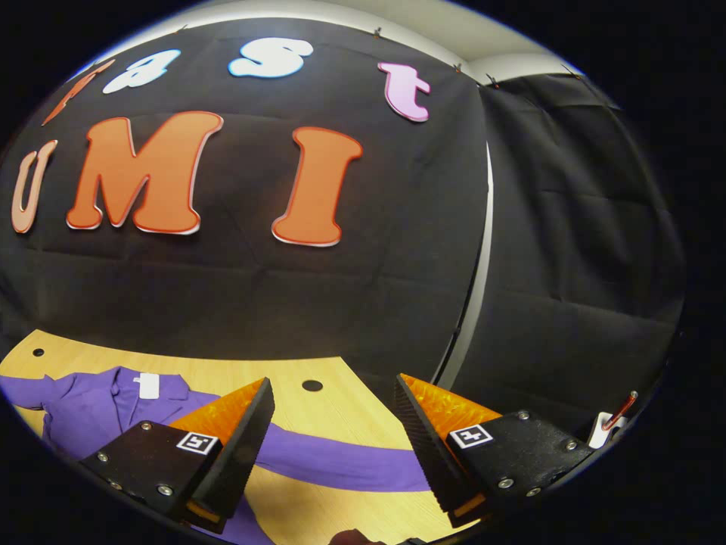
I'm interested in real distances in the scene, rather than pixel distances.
Measure the point at (361, 260) to the point at (302, 391), straight line. Tell me briefly. roughly 15.8 in
What's the depth of the point at (370, 130) in this frame? Tell me briefly. Somewhere near 19.7 in.
The point at (361, 260) is how far from the camera? Answer in a sentence. It's 24.3 in away.
Which one is more distant from the lens: the point at (302, 391) or the point at (493, 293)? Answer in a sentence. The point at (493, 293) is more distant.
From the camera's point of view, is the point at (321, 149) or the point at (268, 297) farther away? Tell me briefly. Looks like the point at (268, 297).
From the camera, how far is the point at (123, 303)? Answer in a sentence. It's about 14.3 in away.
What distance is there between the point at (493, 293) and the point at (268, 297)? Tell me briefly. roughly 27.3 in
Give me the direct distance from the point at (123, 303) to the point at (321, 149). Tell me briefly. 24.5 in
